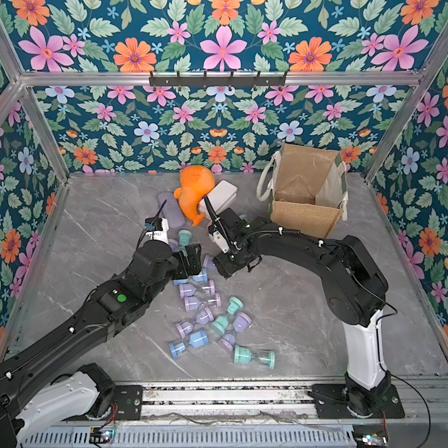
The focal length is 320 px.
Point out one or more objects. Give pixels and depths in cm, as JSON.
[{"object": "purple hourglass", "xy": [184, 328], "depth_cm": 83.4}, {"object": "teal hourglass", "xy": [235, 304], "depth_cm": 88.3}, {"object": "blue hourglass", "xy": [175, 348], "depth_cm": 80.0}, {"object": "teal hourglass front pair", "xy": [241, 354], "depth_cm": 78.9}]
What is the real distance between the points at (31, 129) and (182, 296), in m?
0.736
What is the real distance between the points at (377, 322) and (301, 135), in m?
0.720
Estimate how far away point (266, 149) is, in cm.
118.2
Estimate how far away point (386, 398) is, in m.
0.754
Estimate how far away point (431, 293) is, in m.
0.959
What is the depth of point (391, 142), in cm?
111.8
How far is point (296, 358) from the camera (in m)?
0.822
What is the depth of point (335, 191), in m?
0.984
